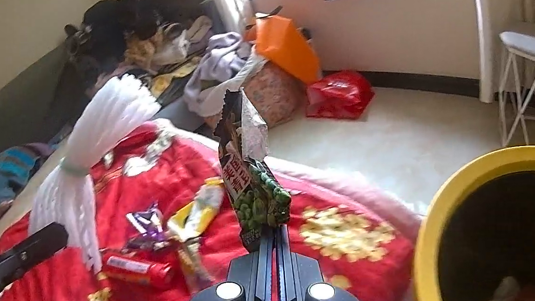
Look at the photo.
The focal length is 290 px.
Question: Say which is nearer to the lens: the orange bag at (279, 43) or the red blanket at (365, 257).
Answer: red blanket

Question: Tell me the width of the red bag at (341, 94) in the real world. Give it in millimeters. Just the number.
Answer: 363

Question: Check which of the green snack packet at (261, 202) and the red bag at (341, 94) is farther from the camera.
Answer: red bag

